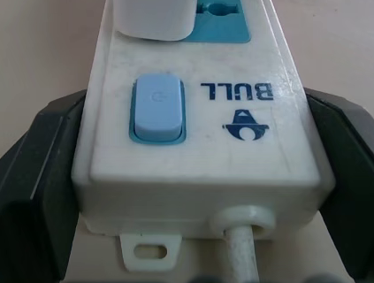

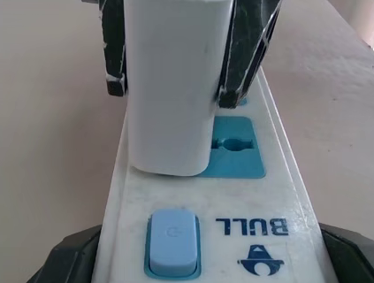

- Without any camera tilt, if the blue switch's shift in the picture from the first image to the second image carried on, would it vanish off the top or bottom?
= bottom
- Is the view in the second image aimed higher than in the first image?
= yes
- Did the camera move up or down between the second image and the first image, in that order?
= down
